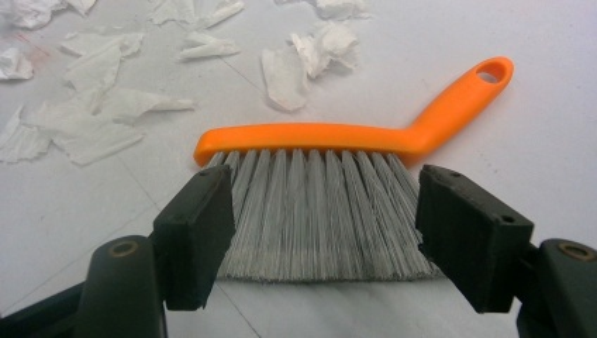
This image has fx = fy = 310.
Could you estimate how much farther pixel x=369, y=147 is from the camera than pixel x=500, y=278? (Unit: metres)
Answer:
approx. 0.086 m
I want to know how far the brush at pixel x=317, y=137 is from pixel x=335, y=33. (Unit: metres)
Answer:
approx. 0.097 m
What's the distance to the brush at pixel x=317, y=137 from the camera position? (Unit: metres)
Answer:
approx. 0.156 m
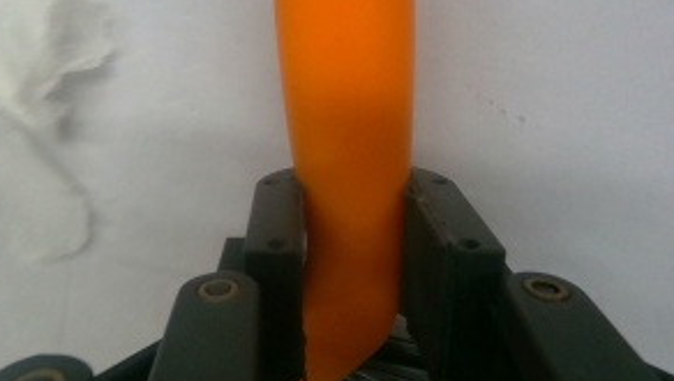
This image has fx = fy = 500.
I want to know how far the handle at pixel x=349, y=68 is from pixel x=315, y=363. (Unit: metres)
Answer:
approx. 0.058 m
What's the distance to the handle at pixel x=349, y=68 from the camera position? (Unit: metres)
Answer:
approx. 0.083 m
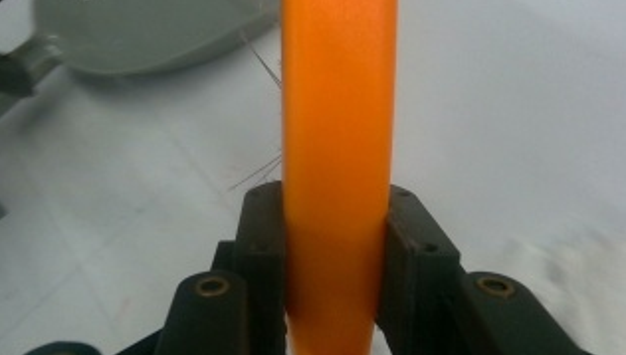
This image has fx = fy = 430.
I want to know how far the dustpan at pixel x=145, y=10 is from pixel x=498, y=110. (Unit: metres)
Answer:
approx. 0.242 m
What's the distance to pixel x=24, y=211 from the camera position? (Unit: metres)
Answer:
approx. 0.265 m
